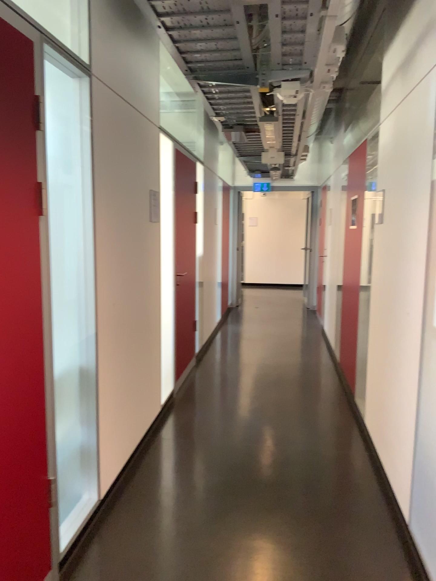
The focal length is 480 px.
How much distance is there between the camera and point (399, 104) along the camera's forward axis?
258cm

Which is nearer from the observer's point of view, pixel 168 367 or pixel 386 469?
pixel 386 469

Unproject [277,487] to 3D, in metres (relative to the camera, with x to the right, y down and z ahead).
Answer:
(0.33, 1.12, 2.72)

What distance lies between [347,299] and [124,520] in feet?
8.50

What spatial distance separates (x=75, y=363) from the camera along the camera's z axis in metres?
2.34

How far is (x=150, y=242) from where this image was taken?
333 centimetres

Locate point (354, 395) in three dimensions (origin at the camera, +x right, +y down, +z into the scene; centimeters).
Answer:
(108, 85, 387)

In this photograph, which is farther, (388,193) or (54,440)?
(388,193)

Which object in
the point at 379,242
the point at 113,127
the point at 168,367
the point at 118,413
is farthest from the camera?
the point at 168,367

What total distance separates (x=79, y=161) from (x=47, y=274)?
669 millimetres

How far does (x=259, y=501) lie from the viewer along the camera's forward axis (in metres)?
2.59

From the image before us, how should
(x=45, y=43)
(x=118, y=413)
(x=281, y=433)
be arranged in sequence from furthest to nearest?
1. (x=281, y=433)
2. (x=118, y=413)
3. (x=45, y=43)

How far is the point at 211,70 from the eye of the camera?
2658 millimetres

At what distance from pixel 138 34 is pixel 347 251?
239cm

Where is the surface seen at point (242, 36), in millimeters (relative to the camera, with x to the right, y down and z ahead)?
(110, -1160, 2227)

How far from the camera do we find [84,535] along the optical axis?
90.5 inches

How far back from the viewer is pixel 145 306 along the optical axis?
3.29 metres

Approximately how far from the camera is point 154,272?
11.4 ft

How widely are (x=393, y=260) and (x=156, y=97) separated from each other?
1985 millimetres

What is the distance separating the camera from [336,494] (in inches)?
104

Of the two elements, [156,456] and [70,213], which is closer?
[70,213]

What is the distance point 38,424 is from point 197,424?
6.23 ft

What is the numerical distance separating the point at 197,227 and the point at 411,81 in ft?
9.43
